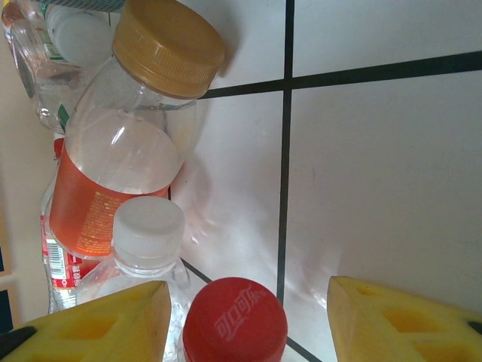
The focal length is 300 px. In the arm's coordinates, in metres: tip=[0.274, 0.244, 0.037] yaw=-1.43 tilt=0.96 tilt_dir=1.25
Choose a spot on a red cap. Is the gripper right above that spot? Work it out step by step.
Red cap: at (236, 323)
Where the gripper would land: (247, 294)
Gap right in the image ~ 0.012 m, ignoring height (the point only appears left of the landing spot because of the viewpoint)
Gap up in the image ~ 0.001 m
Image right, in the arm's axes = (cos(yaw), sin(yaw)) = (cos(-1.43), sin(-1.43)) = (0.140, -0.990)
Image up, in the arm's axes = (-sin(yaw), cos(yaw)) = (0.990, 0.140)
Move = gap right * image right + gap up * image up = 0.012 * (0.140, -0.990) + 0.001 * (0.990, 0.140) = (0.003, -0.012) m
Goal = tip + move = (0.274, 0.244) + (0.003, -0.012) = (0.277, 0.232) m
Distance to move = sqrt(0.003**2 + (-0.012)**2) = 0.012 m
Lined up (within 0.02 m)? 0.012 < 0.02, so yes
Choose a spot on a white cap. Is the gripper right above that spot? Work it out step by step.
White cap: at (147, 231)
Where the gripper would land: (247, 294)
Gap right in the image ~ -0.053 m
Gap up in the image ~ 0.013 m
Image right, in the arm's axes = (cos(yaw), sin(yaw)) = (cos(-1.43), sin(-1.43)) = (0.140, -0.990)
Image up, in the arm's axes = (-sin(yaw), cos(yaw)) = (0.990, 0.140)
Move = gap right * image right + gap up * image up = -0.053 * (0.140, -0.990) + 0.013 * (0.990, 0.140) = (0.005, 0.054) m
Goal = tip + move = (0.274, 0.244) + (0.005, 0.054) = (0.279, 0.298) m
Distance to move = sqrt(0.005**2 + 0.054**2) = 0.054 m
Lined up (within 0.02 m)? 0.054 >= 0.02, so no
